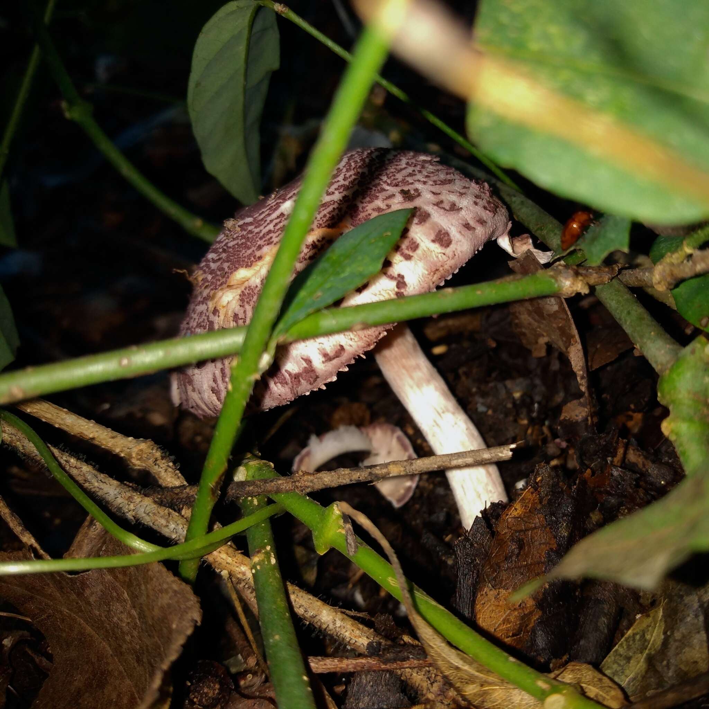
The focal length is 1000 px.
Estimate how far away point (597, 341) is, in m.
0.286
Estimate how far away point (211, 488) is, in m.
0.210
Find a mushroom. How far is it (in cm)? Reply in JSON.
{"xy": [402, 273], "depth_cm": 22.6}
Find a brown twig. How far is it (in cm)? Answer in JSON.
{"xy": [368, 473], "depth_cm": 21.8}
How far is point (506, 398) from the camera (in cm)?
29.7
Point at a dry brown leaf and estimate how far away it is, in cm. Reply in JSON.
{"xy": [525, 563], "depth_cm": 23.6}
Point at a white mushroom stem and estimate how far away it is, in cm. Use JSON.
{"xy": [438, 420], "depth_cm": 27.6}
